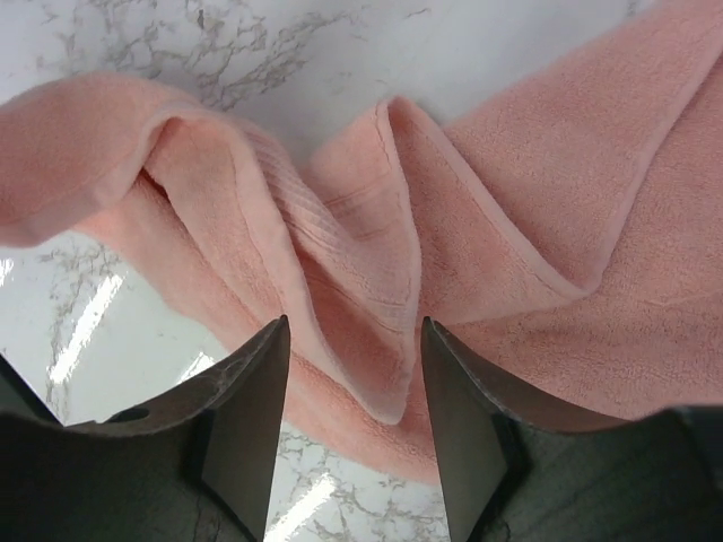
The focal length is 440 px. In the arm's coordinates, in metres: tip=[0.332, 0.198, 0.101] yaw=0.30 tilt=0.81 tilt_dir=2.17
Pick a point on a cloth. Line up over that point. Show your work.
Cloth: at (548, 225)
Where the gripper would land: (387, 308)
Gap right in the image ≈ 0.069 m
Gap up in the image ≈ 0.036 m
Image right, in the arm's axes = (cos(yaw), sin(yaw)) = (cos(0.30), sin(0.30)) = (0.955, 0.296)
Image up, in the arm's axes = (-sin(yaw), cos(yaw)) = (-0.296, 0.955)
Move = gap right × image right + gap up × image up = 0.069 × (0.955, 0.296) + 0.036 × (-0.296, 0.955) = (0.055, 0.055) m
New position = tip + move = (0.332, 0.198) + (0.055, 0.055) = (0.387, 0.253) m
Length of the move = √(0.055² + 0.055²) = 0.078 m
Already lined up (within 0.02 m)? 0.078 ≥ 0.02, so no
